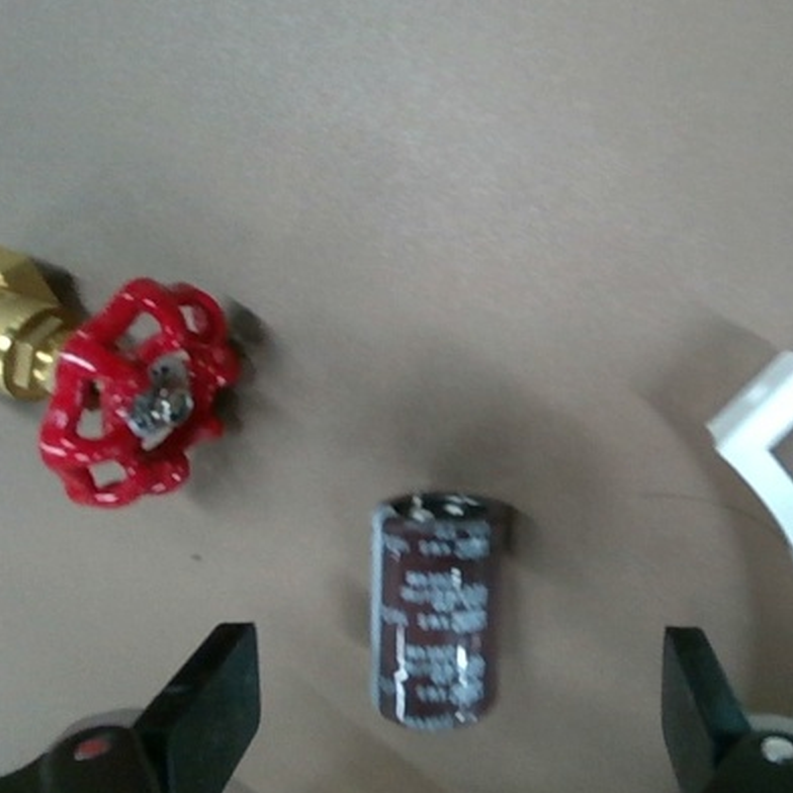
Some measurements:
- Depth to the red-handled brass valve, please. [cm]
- 15.3 cm
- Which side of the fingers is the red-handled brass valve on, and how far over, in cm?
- 6.4 cm left
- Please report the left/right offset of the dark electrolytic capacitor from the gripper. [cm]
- 0.4 cm left
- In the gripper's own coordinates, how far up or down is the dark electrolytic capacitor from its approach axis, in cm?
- 1.3 cm up
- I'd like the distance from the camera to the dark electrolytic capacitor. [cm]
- 16.8 cm
